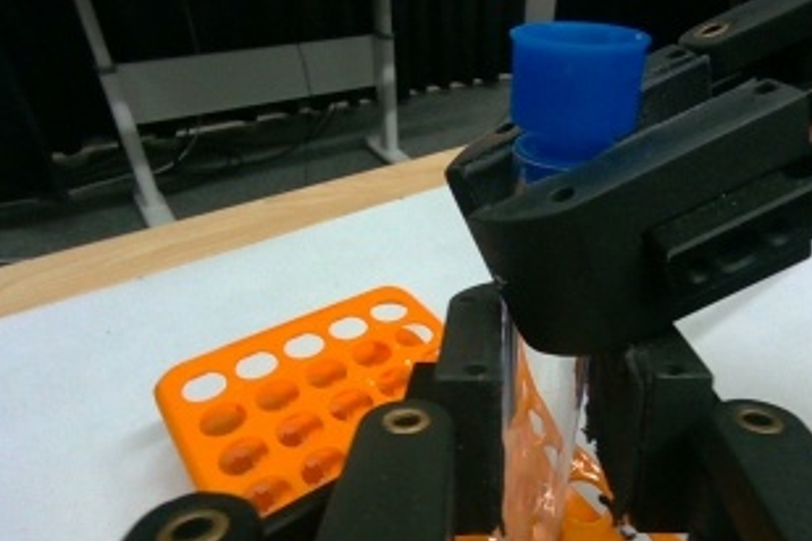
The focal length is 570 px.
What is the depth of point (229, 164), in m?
1.892
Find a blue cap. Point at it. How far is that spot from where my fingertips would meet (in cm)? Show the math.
Where the fingertips would meet: at (542, 351), depth ≈ 11.4 cm
Blue cap: at (576, 59), depth ≈ 6.0 cm
Forward = object depth - fingertip depth = 6.0 - 11.4 = -5.4 cm
Right of the fingertips ≈ -0.1 cm
Down from the fingertips ≈ -3.4 cm
Total distance = √(forward² + right² + down²) = √((-5.4)² + (-0.1)² + (-3.4)²) = 6.4 cm
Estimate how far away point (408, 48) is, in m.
2.323
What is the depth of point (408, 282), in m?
0.387
